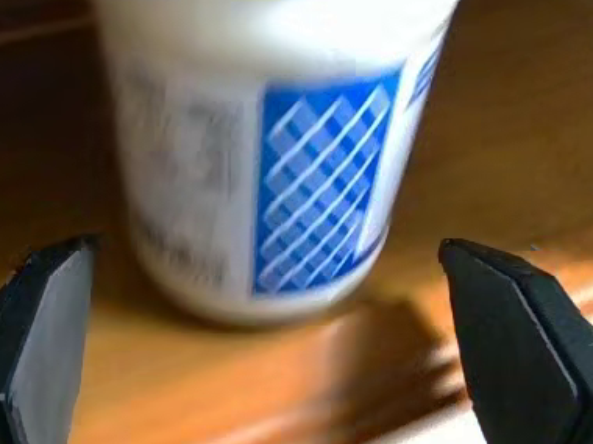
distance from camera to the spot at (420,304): 13 centimetres
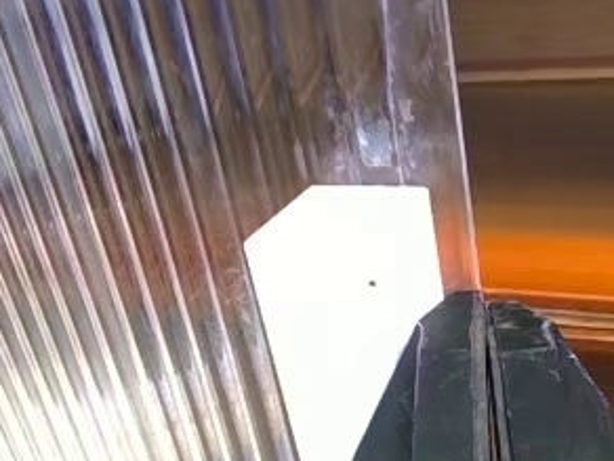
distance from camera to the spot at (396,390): 9 centimetres
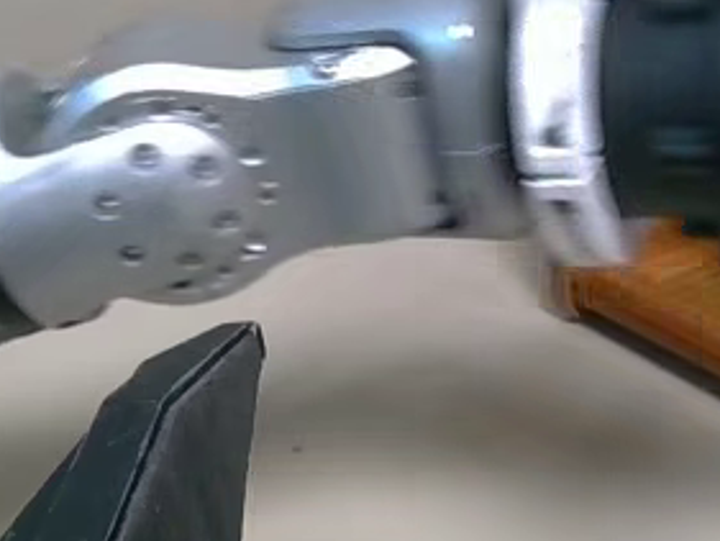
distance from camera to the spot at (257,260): 20 centimetres
